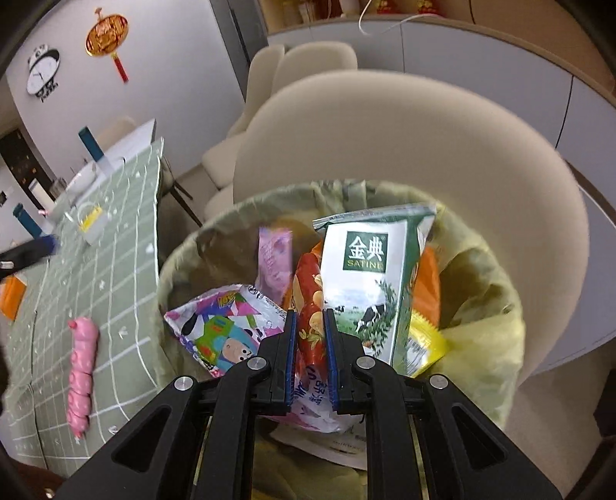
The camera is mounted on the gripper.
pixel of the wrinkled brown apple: Not in this picture.
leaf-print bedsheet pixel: Not visible.
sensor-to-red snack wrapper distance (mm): 111
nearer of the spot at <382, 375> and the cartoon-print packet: spot at <382, 375>
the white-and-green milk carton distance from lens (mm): 128
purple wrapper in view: Y.
